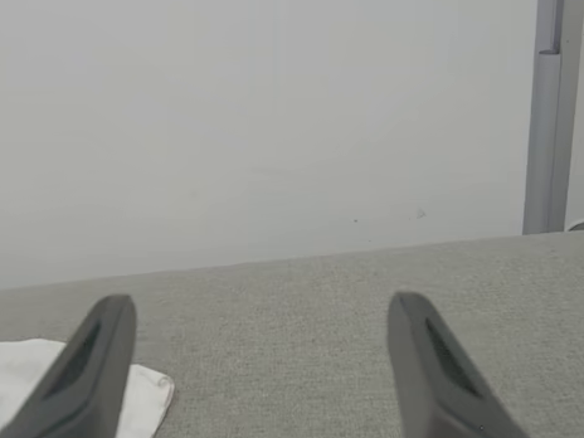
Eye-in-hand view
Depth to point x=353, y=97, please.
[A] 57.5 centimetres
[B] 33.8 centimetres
A
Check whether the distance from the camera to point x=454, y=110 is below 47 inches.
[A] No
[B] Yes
B
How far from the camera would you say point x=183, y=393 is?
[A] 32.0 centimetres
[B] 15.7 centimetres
A
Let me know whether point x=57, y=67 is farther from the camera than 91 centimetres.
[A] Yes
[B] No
B
